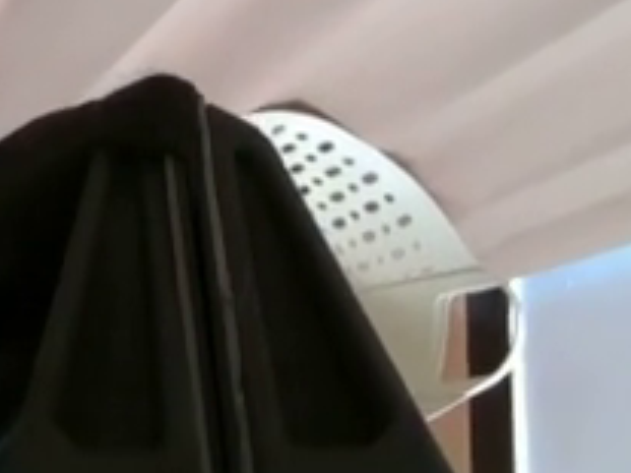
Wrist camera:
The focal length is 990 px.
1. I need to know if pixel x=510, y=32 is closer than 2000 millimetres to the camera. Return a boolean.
True
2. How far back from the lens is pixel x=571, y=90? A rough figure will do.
Approximately 1080 millimetres.
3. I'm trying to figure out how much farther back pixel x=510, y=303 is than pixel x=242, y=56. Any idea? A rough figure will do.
Approximately 539 millimetres.
